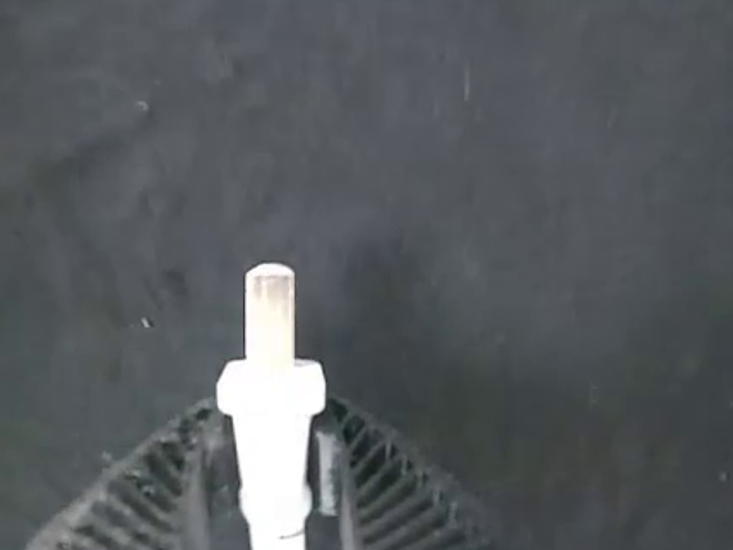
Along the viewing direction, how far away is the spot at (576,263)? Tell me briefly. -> About 14.6 centimetres.
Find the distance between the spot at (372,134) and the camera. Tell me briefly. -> Estimated at 14.1 centimetres.
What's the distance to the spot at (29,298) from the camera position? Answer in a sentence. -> The camera is 13.6 centimetres from the spot at (29,298).
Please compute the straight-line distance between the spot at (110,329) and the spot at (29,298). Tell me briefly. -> Around 1.5 centimetres, point to point.
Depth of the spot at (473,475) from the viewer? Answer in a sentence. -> I'd say 14.5 centimetres.
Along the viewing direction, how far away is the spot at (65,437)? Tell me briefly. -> About 13.8 centimetres from the camera.
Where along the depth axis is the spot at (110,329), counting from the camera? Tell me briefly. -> Somewhere near 13.8 centimetres.
